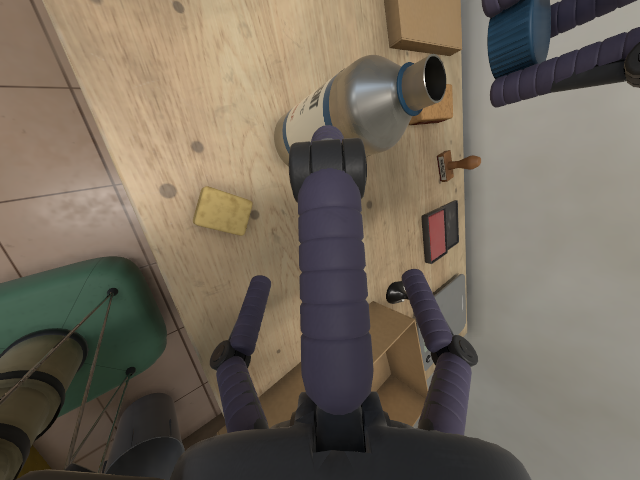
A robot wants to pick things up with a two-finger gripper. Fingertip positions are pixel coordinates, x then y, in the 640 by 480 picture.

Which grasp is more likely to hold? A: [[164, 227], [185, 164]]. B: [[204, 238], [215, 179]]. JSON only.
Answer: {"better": "B", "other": "misses"}

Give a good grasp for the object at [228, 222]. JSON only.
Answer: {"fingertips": [[214, 240], [229, 184]]}

